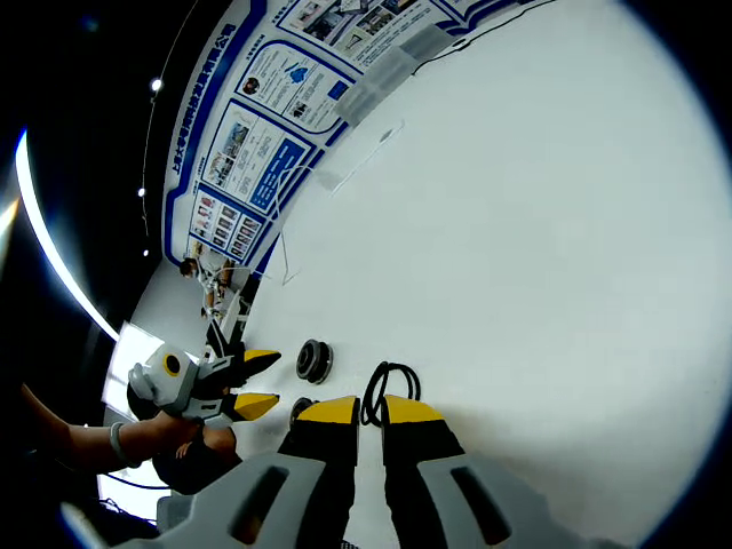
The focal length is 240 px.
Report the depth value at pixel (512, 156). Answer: 145 mm
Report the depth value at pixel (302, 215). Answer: 744 mm
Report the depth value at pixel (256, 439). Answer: 280 mm
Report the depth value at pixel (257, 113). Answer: 1664 mm
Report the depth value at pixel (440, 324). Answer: 140 mm
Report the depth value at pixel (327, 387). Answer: 202 mm
